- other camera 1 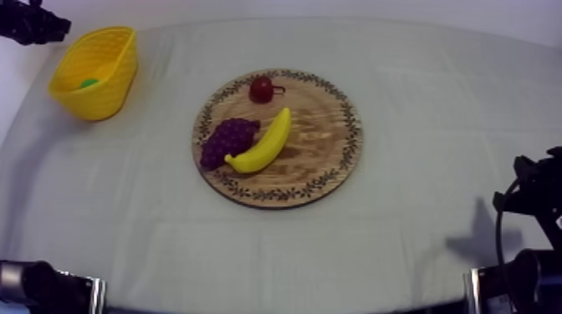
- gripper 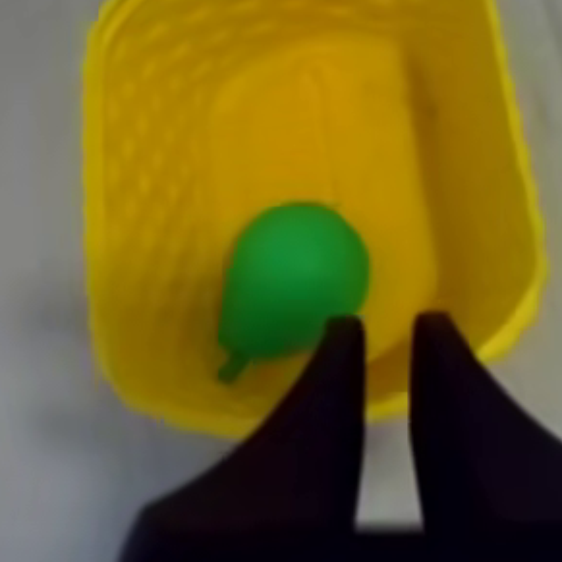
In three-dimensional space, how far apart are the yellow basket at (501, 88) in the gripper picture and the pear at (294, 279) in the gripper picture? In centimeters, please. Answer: ~13.6 cm
